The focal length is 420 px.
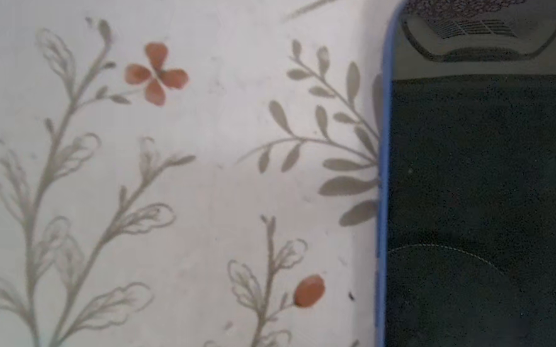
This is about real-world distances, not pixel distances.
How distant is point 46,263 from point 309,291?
0.179 ft

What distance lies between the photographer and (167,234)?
0.094 m

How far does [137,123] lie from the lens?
0.097m

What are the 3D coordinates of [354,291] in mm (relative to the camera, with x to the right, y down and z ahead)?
(16, 24, 88)

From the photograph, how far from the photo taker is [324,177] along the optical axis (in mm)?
92

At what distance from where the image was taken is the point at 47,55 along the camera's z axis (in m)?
0.100

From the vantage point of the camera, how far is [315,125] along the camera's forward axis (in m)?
0.093

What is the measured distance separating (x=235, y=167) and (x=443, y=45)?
2.01 inches

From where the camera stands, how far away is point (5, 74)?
0.101m

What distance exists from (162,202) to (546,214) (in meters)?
0.079

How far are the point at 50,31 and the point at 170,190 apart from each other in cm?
3.8

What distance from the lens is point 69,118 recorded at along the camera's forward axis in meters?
0.098

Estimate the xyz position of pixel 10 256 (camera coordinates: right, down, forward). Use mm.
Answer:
(-54, 17, 97)

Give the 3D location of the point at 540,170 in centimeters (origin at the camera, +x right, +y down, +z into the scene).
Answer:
(5.2, -0.1, 7.8)

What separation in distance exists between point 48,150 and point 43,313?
0.032 meters

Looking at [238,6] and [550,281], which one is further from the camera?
[238,6]

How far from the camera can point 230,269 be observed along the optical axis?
0.092 meters

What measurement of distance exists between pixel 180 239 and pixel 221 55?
3.7 cm

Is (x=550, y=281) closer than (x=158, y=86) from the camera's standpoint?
Yes

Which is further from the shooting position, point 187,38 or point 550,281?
point 187,38

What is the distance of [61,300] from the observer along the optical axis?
0.095 metres
